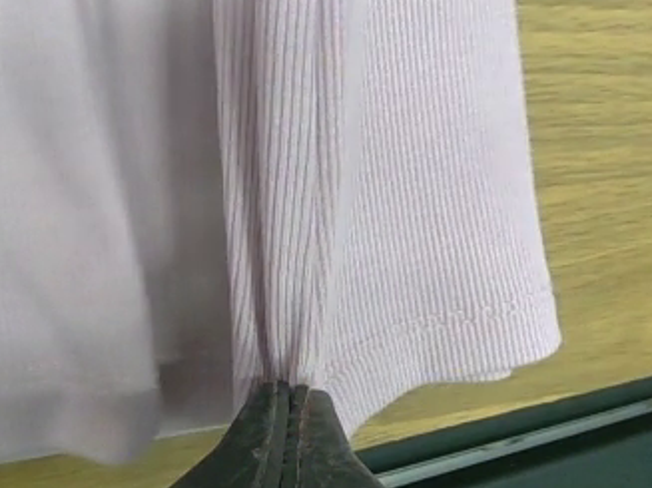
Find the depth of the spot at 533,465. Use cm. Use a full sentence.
In camera coordinates, the spot at 533,465 has a depth of 22.8 centimetres.
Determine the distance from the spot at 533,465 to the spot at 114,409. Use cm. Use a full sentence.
distance from the spot at 533,465 to the spot at 114,409 is roughly 13.1 centimetres
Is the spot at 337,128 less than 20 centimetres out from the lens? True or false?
true
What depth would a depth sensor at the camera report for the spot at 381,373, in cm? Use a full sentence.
The depth at the spot at 381,373 is 18.1 centimetres.
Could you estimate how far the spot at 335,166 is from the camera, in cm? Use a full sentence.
The range from the camera to the spot at 335,166 is 15.3 centimetres.
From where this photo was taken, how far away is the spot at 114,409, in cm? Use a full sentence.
The range from the camera to the spot at 114,409 is 15.8 centimetres.
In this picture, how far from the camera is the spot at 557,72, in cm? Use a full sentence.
Looking through the camera, the spot at 557,72 is about 19.4 centimetres away.
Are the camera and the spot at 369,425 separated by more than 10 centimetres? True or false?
true
